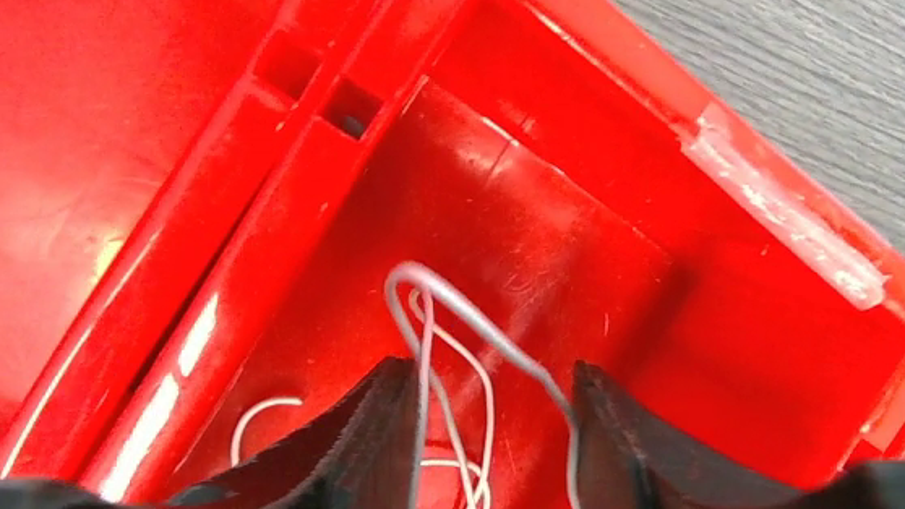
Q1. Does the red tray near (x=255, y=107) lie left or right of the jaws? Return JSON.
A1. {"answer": "left"}

